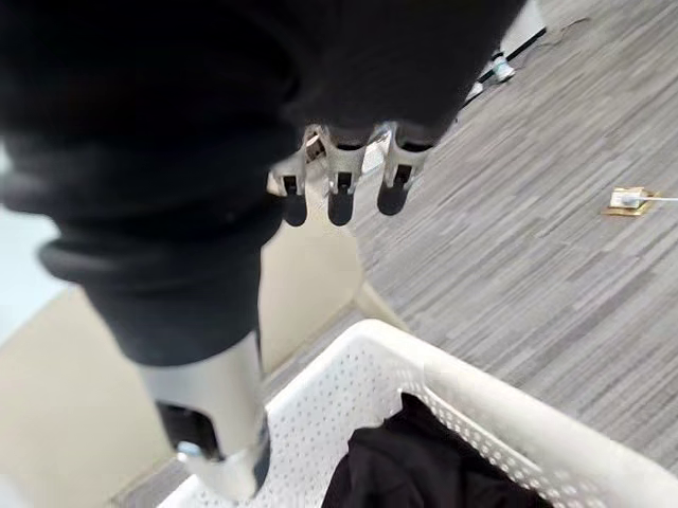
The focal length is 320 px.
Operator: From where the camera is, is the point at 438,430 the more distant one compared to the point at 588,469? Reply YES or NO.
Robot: YES.
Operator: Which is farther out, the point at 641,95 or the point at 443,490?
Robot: The point at 641,95.
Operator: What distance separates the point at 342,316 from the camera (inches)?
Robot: 13.3 inches.
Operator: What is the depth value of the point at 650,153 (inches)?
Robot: 40.9 inches.
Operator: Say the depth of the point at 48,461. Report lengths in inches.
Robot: 11.7 inches.
